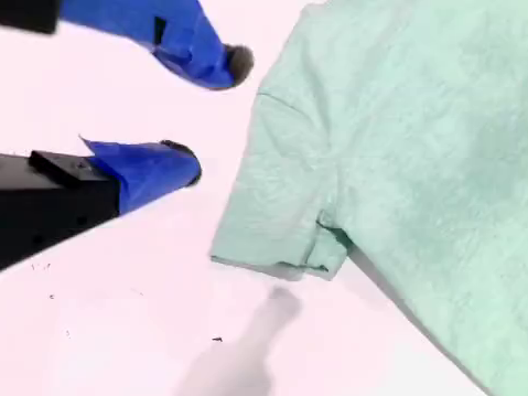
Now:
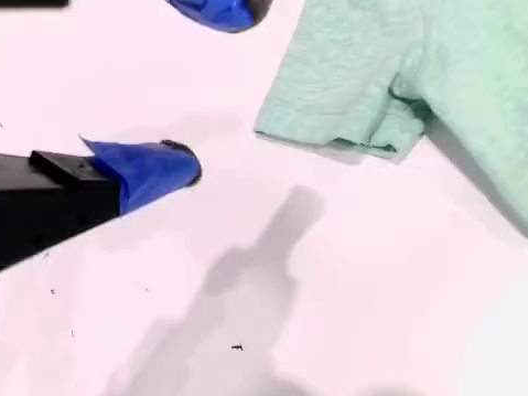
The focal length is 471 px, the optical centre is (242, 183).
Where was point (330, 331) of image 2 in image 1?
[298, 314]
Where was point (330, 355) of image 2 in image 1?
[297, 334]
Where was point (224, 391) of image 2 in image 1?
[208, 369]
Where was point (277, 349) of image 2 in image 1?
[254, 331]
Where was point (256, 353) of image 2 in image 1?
[236, 336]
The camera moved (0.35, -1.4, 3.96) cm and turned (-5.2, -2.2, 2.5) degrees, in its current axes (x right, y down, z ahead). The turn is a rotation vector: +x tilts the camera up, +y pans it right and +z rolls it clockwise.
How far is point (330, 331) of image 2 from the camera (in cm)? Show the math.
Match in image 1: (298, 314)
Lens distortion: too large to triangulate
Depth ≈ 16.0 cm
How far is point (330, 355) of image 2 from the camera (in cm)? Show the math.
Match in image 1: (297, 334)
Lens distortion: too large to triangulate
Depth ≈ 15.8 cm
